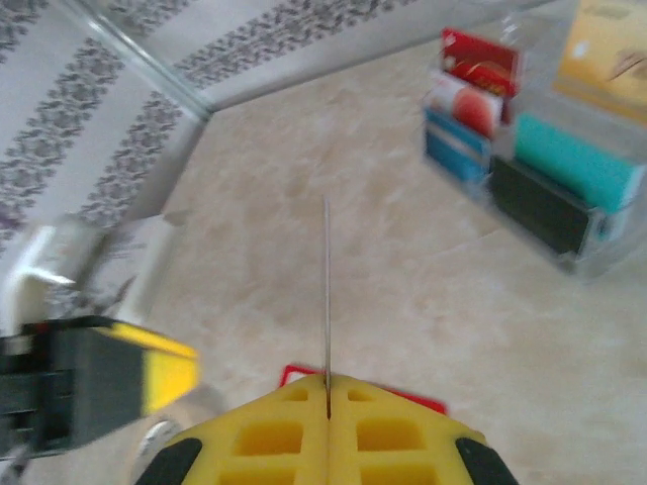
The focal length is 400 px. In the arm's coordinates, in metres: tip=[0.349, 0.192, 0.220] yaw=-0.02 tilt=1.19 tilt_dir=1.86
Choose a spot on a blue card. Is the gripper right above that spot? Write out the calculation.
Blue card: at (455, 147)
Where the gripper would land: (539, 477)
Error right in the picture ≈ 0.016 m (as if seen from straight overhead; perspective puts the point's pixel left of the landing spot)
Error up in the picture ≈ 0.236 m
Picture right, in the arm's axes = (cos(yaw), sin(yaw)) = (cos(-0.02), sin(-0.02)) = (1.000, -0.020)
Picture up, in the arm's axes = (-sin(yaw), cos(yaw)) = (0.020, 1.000)
Move = error right × picture right + error up × picture up = 0.016 × (1.000, -0.020) + 0.236 × (0.020, 1.000) = (0.021, 0.236) m
Target = tip + move = (0.349, 0.192) + (0.021, 0.236) = (0.370, 0.428) m
Length of the move = √(0.021² + 0.236²) = 0.237 m
Lined up (within 0.02 m)? 0.237 ≥ 0.02, so no
